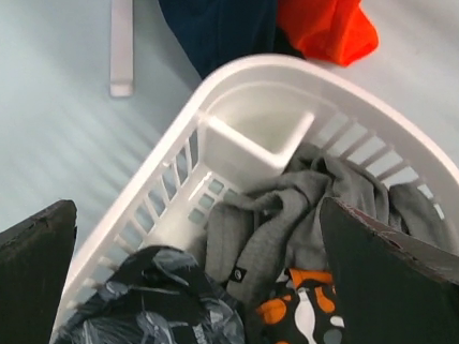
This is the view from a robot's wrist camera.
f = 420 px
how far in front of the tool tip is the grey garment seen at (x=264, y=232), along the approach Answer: The grey garment seen at (x=264, y=232) is 12.8 centimeters ahead.
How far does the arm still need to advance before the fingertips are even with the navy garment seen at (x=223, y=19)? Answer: 24.1 centimeters ahead.
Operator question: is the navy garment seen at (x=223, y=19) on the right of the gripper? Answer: Yes
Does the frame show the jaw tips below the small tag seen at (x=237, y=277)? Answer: No.
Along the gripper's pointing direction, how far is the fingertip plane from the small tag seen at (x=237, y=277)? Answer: 10.0 centimeters.
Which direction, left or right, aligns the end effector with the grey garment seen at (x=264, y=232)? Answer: From what I can see, right.
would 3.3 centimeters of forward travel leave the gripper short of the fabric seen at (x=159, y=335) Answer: No
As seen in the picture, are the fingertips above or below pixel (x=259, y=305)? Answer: The fingertips appear above pixel (x=259, y=305) in the picture.
